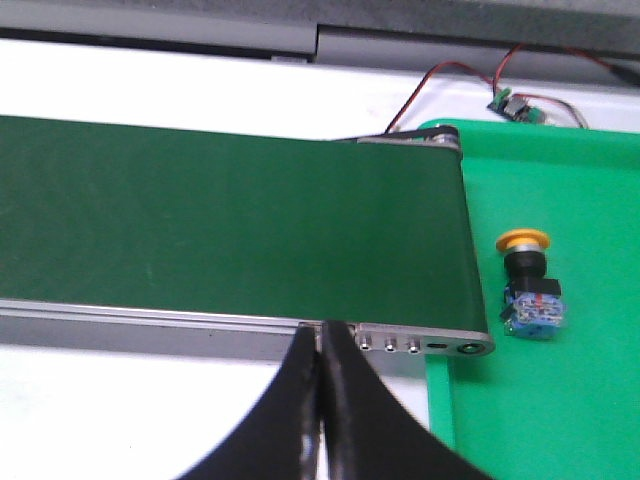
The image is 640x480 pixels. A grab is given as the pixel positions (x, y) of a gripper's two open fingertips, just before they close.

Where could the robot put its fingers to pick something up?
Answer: [[495, 241], [546, 348]]

